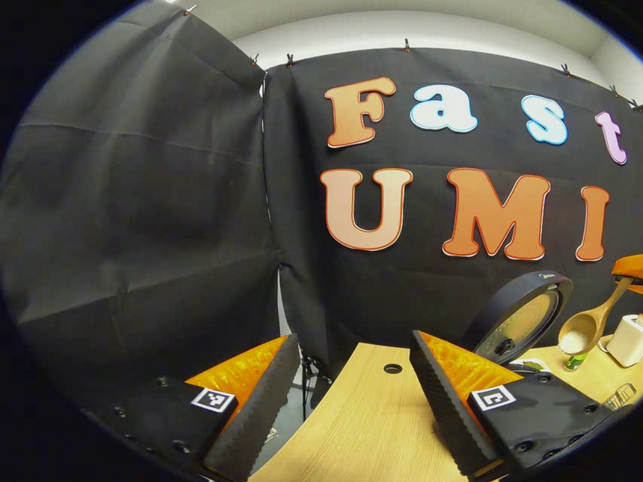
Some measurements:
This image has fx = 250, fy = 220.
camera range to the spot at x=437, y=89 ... 619 mm
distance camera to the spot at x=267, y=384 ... 93 mm
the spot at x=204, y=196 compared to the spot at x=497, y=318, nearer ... The spot at x=497, y=318
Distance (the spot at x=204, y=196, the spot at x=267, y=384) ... 681 mm
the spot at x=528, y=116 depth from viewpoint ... 483 mm
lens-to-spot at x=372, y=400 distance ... 477 mm
